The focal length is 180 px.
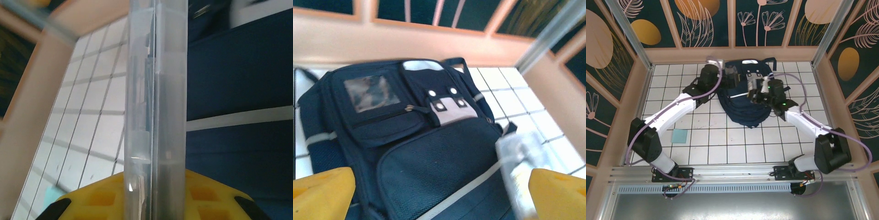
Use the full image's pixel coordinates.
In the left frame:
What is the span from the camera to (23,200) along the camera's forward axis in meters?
0.56

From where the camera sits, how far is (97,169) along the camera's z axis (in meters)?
0.39

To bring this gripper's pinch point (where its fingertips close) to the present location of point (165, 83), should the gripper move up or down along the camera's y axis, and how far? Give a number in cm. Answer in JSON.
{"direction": "up", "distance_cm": 4.3}

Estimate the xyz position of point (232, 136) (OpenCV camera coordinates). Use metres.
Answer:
(0.069, 0.020, 0.144)

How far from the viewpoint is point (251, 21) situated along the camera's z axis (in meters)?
0.18

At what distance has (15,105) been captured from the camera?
628 mm

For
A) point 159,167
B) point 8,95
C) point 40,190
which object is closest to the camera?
point 159,167

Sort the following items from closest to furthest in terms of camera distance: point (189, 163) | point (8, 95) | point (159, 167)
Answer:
point (159, 167) < point (189, 163) < point (8, 95)

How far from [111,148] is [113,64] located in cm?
23.3

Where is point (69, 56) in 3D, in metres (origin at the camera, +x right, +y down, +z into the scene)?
(-0.313, -0.227, 0.731)

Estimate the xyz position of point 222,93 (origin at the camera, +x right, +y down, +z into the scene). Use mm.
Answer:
(68, -17, 162)

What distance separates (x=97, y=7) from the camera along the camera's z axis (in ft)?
1.87

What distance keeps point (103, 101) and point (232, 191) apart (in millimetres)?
429

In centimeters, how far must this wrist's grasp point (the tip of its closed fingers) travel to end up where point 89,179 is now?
34.9

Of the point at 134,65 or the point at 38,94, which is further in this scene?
the point at 38,94

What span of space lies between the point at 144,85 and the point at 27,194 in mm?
675

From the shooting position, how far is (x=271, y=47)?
150mm

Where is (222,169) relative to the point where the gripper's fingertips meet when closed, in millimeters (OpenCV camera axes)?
(58, 11, 49)

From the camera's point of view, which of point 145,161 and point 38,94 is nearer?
point 145,161

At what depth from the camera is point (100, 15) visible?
1.955 ft

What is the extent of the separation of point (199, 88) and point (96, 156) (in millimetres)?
307

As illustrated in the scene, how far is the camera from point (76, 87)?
0.59m

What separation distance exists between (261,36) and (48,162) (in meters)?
0.59

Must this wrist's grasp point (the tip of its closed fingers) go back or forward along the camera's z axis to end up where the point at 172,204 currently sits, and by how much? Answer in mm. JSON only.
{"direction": "back", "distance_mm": 35}

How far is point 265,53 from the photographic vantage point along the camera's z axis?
151 mm

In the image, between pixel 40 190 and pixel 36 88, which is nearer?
pixel 40 190
